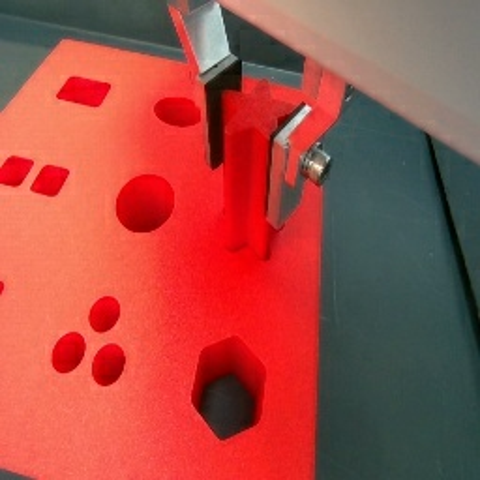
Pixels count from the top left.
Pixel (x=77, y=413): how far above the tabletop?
52 mm
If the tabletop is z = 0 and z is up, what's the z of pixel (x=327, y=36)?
159 mm
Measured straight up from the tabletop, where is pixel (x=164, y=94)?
53 mm
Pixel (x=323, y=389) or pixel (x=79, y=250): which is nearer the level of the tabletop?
Pixel (x=323, y=389)
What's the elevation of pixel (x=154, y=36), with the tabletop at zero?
0 mm
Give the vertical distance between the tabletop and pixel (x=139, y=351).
52 mm
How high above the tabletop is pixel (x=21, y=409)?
53 mm
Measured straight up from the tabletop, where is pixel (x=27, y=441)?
52 mm
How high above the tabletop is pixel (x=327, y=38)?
158 mm
